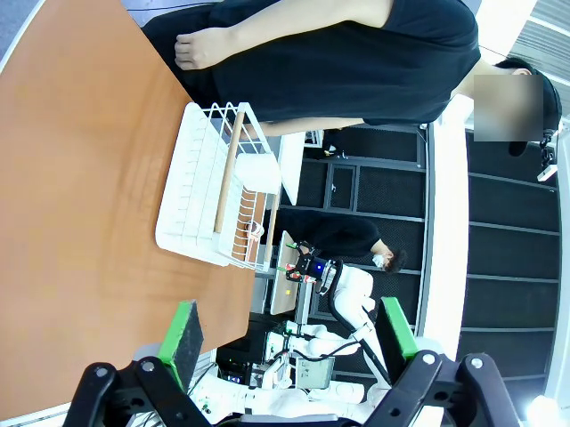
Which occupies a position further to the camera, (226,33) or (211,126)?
(211,126)

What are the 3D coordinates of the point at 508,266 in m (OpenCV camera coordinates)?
(2.507, 0.539, 2.977)

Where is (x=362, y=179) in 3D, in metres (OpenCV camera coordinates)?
(0.896, -0.448, 3.614)

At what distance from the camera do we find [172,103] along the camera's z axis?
1.916 ft

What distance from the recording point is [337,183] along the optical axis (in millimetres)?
3646

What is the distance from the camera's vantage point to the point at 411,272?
3.28 metres

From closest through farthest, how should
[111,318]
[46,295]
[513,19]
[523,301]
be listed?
1. [46,295]
2. [111,318]
3. [513,19]
4. [523,301]

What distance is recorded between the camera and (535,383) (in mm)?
2596

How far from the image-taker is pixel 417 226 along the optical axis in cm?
337.7

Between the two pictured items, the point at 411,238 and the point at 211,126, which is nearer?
the point at 211,126

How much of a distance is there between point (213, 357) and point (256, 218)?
55.9 centimetres

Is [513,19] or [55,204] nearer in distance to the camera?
[55,204]

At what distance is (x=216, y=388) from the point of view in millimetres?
971

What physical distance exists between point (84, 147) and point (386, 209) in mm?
3425

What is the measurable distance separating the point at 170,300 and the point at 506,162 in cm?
398.3

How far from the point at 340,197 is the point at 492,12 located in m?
2.50

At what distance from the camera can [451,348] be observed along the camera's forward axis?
9.590ft

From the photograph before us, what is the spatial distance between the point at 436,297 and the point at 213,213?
298.0cm

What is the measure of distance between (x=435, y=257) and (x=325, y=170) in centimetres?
159.2

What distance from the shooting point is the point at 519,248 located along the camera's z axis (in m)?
2.99

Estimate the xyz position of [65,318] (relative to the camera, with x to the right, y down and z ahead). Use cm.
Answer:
(-30.0, 13.7, 35.5)

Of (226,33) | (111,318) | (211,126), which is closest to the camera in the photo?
(111,318)

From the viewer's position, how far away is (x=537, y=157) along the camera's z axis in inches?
124.08
